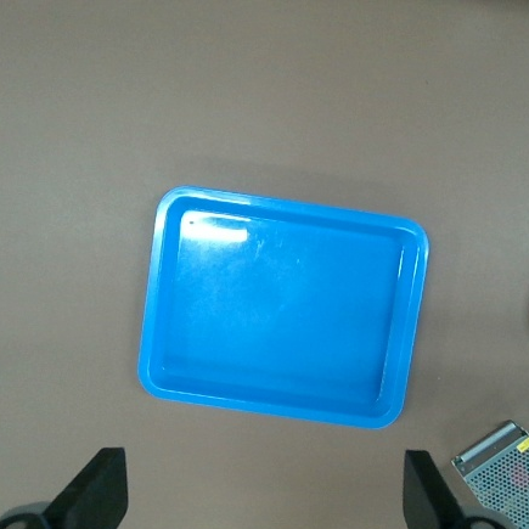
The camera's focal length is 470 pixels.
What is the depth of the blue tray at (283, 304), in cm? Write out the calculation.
Real size ~ 33.4 cm
Edge pixels: (147, 288), (415, 327)
Size in pixels = sqrt((415 - 147)**2 + (327 - 288)**2) = 271 px
Depth = focal length * real size / size in pixels = 470 * 33.4 / 271 = 57.9 cm
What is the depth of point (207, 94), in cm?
58.7
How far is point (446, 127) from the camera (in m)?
0.59
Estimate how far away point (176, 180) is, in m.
0.59
